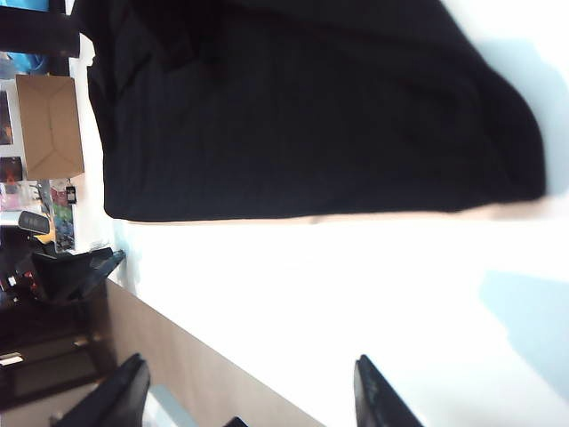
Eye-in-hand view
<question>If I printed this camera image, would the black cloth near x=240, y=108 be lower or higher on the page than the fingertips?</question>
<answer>Higher.</answer>
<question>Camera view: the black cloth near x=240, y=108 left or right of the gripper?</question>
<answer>Left.</answer>
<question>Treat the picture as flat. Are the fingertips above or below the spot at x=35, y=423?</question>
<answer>Above.</answer>
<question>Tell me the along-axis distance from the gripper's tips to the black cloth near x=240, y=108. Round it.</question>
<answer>0.16m.</answer>
